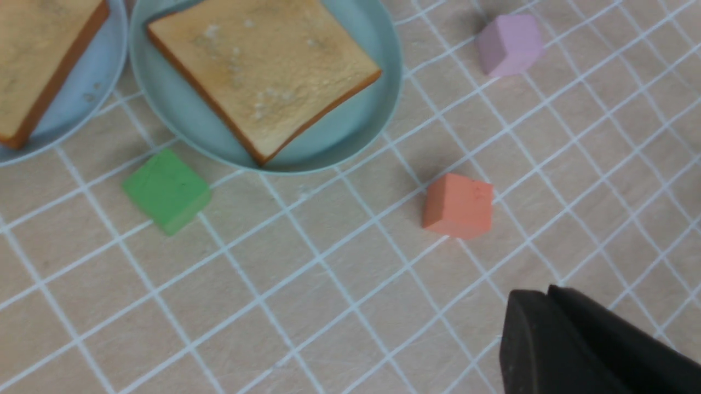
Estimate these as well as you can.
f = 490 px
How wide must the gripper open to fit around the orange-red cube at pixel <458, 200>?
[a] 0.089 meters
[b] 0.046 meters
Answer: [b] 0.046 meters
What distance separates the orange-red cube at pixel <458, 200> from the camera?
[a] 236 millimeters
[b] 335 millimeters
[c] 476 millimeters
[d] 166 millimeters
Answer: [b] 335 millimeters
